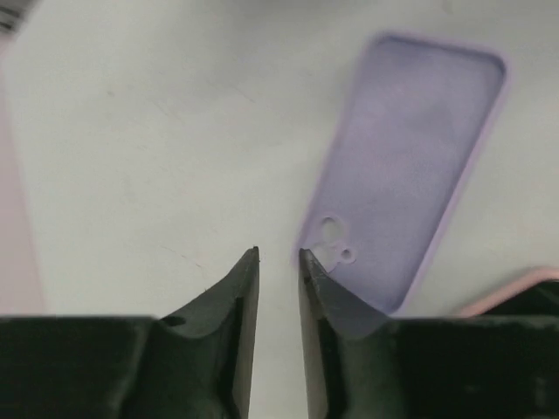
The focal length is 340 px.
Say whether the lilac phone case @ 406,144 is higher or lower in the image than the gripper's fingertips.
higher
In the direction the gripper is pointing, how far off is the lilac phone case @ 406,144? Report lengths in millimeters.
71 mm
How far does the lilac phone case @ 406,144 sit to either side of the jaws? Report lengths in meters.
right by 0.073 m
